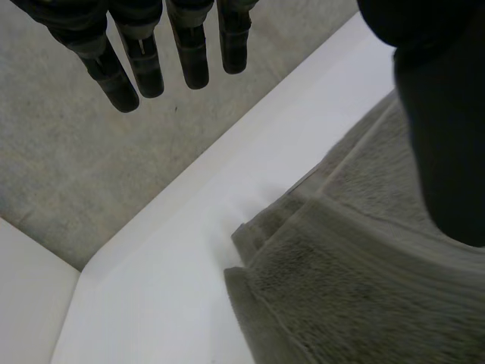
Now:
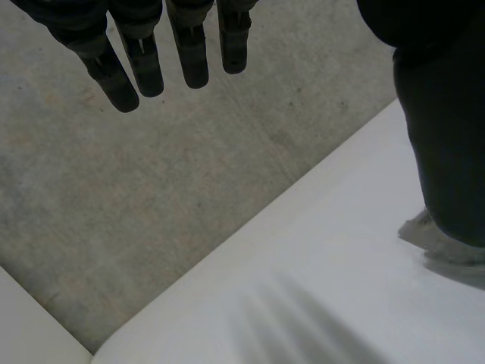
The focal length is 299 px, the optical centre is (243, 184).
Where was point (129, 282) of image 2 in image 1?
[109, 197]
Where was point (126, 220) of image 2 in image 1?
[94, 129]
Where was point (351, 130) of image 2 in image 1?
[344, 19]
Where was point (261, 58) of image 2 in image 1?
out of view
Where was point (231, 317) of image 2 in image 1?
[221, 211]
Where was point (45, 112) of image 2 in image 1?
out of view
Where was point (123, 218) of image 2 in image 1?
[91, 126]
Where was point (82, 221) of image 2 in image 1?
[43, 131]
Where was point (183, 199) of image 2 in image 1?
[157, 102]
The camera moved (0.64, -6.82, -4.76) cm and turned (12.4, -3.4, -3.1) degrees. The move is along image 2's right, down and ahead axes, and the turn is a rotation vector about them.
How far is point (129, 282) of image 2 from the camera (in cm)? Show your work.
Same point in image 1: (109, 197)
Lens distortion: small
With the camera's turn undone = (109, 197) rotated by (-12.4, 3.4, 3.1) degrees = (124, 255)
Shift in y = 255 − 282 = -27 px
Pixels from centre = 255 − 184 = 71 px
Depth = (focal length × move down − pixels from centre × move ahead) ÷ shift = (299 × (-6.82) − 71 × (-4.76)) ÷ (-27) = (-2039.18 − (-337.96)) ÷ (-27) = -1701.22 ÷ (-27) = 63.0 cm
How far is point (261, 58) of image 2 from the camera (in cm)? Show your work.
Same point in image 1: out of view, so can't triangulate
Estimated depth ≈ 66.6 cm
